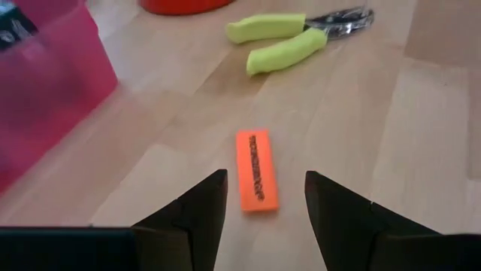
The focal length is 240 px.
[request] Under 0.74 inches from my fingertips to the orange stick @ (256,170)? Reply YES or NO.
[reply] NO.
